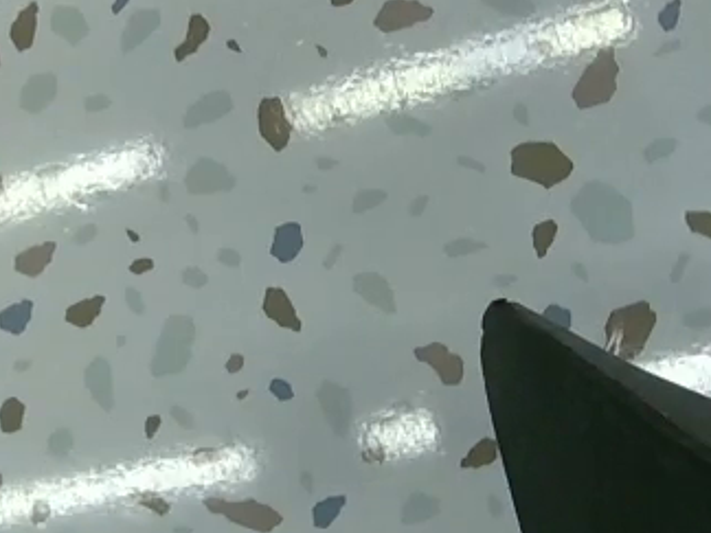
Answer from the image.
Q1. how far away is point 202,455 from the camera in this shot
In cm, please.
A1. About 34.1 cm from the camera.

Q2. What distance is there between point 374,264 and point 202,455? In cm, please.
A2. I'd say 10.2 cm.

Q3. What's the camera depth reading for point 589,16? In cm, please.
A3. 30.8 cm.

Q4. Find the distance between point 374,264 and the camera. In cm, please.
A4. Approximately 32.6 cm.

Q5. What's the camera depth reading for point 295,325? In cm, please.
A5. The depth is 33.2 cm.

